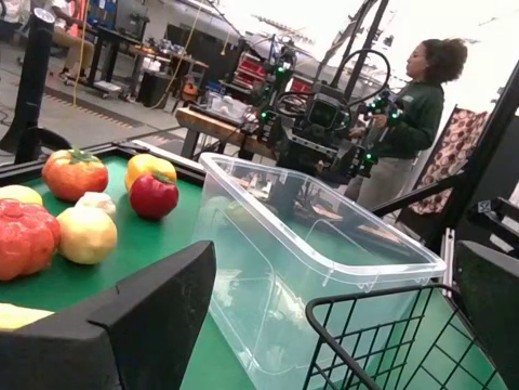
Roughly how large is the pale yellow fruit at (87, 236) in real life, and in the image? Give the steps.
Actual size ≈ 6.2 cm
Edge pixels: (87, 207), (87, 263)
Apparent size = 263 - 207 = 56 px
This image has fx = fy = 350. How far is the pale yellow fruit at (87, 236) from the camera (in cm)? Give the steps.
Depth = focal length × actual size / apparent size = 350 × 6.2 / 56 = 38.8 cm
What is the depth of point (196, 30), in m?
5.21
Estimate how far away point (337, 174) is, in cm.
58.5
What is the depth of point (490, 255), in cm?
9.2
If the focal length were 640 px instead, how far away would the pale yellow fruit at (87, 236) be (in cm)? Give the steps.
Depth = focal length × actual size / apparent size = 640 × 6.2 / 56 = 70.9 cm
